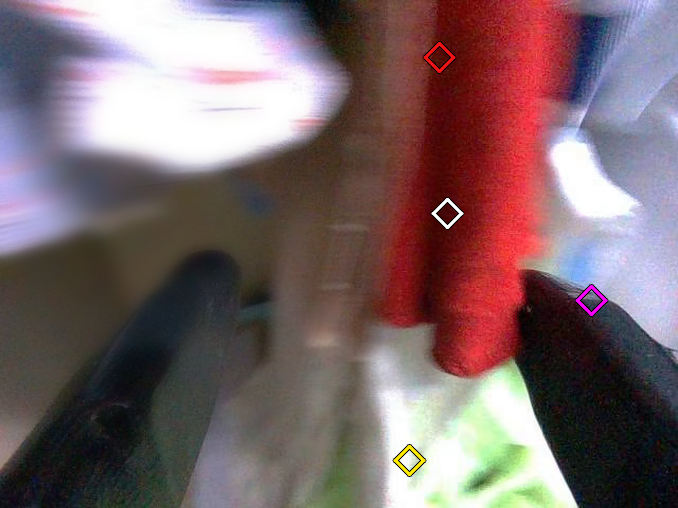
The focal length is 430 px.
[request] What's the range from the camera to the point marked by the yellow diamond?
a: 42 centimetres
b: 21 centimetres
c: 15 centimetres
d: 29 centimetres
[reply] b
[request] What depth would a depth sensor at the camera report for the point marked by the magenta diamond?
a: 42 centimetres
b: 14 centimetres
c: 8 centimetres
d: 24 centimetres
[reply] c
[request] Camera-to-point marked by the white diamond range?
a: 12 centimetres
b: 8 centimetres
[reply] b
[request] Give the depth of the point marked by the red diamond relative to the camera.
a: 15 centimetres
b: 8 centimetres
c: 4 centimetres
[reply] b
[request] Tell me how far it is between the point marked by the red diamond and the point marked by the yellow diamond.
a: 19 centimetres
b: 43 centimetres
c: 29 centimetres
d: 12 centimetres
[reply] a
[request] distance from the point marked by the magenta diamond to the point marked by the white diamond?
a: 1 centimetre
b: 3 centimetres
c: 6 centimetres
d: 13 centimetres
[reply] b
